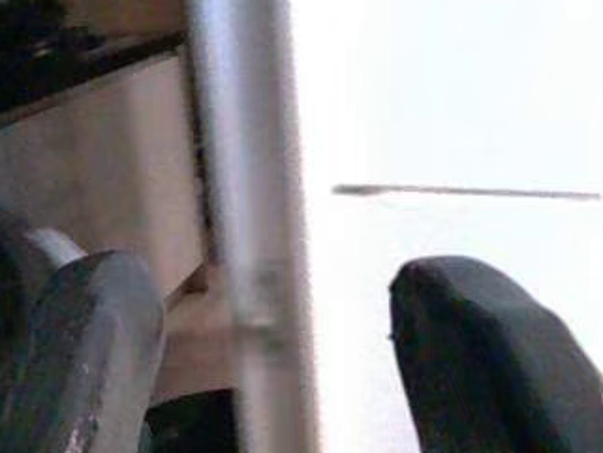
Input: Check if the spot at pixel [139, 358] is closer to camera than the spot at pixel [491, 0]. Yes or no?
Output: yes
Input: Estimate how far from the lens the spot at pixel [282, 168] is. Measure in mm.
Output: 368 millimetres
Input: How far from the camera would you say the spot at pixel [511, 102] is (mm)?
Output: 332 millimetres
